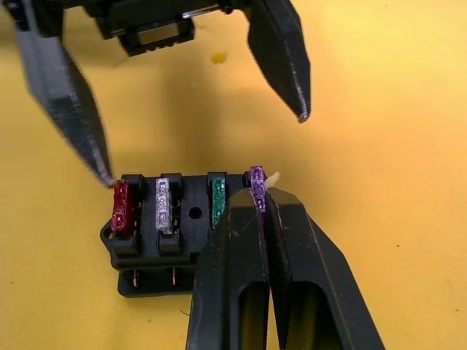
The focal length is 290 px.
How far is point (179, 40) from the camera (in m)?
0.134
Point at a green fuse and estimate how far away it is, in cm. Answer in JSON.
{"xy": [218, 201], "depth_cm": 11.5}
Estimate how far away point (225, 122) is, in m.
0.167
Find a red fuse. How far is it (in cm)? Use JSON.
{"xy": [120, 207], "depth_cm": 11.0}
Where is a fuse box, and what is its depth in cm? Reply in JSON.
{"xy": [171, 236], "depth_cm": 10.9}
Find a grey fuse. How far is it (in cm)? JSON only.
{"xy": [163, 205], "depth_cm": 11.1}
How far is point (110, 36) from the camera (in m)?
0.121
